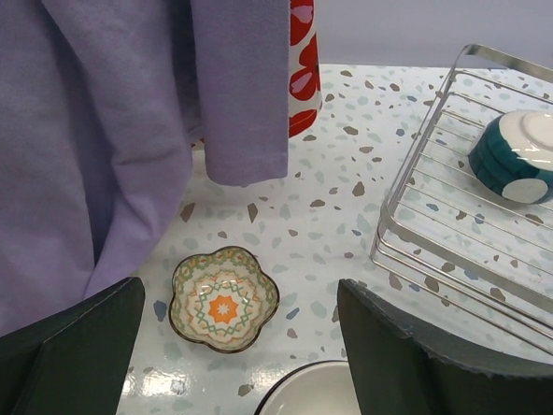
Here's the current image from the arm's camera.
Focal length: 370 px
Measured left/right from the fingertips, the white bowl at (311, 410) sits 44 millimeters right.
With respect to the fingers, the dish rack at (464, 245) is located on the right.
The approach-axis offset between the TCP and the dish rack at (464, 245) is 180 millimeters.
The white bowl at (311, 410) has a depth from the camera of 251 millimeters.
